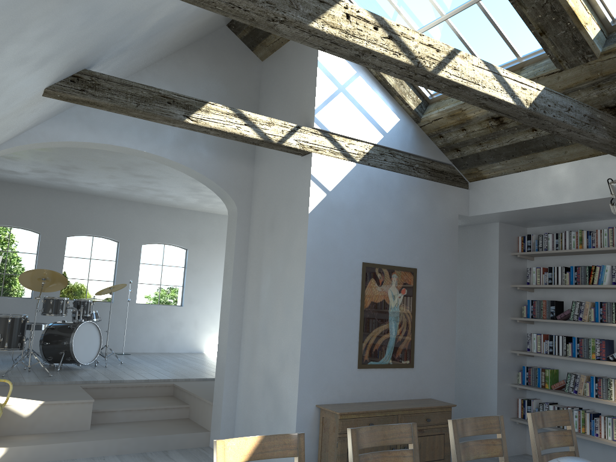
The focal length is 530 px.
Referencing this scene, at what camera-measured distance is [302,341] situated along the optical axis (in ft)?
16.2

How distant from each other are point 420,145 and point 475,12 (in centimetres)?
155

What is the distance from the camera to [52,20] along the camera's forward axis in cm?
277

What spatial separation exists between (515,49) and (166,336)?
8396 millimetres

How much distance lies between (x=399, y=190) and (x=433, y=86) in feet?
7.43

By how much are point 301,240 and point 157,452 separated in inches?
108

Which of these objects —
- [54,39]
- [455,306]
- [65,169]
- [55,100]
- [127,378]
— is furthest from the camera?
[65,169]

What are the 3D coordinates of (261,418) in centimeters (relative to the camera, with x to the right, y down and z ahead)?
(-46, 188, 536)

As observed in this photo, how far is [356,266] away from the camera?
5.33 metres

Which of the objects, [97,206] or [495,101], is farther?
[97,206]

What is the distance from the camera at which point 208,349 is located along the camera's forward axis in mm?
11134

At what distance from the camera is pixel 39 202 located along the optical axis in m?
9.67

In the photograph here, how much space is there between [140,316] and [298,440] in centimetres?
853

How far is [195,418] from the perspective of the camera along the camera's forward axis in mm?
6379

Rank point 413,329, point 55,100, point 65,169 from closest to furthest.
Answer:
point 55,100 → point 413,329 → point 65,169

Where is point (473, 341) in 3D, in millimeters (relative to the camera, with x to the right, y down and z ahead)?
(2068, 1377, 6656)

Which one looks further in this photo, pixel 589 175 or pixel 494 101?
pixel 589 175

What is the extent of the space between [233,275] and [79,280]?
532cm

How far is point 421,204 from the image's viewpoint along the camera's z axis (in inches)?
232

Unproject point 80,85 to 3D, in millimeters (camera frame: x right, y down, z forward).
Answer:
(-1745, -1113, 4088)

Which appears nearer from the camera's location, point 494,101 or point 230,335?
point 494,101

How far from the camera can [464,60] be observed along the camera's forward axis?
3.49 metres

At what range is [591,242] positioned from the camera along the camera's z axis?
5907 mm
